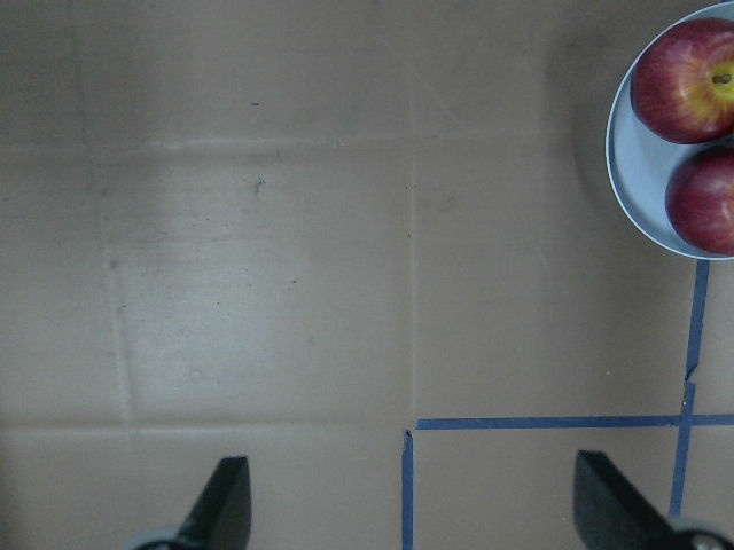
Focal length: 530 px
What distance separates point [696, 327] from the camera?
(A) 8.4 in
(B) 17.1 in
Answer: B
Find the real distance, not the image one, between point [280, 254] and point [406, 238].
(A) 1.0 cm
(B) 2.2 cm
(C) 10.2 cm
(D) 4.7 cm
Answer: C
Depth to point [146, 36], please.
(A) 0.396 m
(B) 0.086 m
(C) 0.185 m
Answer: A
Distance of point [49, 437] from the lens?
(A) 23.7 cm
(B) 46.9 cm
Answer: B
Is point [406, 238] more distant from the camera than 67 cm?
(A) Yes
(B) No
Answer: B
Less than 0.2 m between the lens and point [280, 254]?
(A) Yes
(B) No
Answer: B
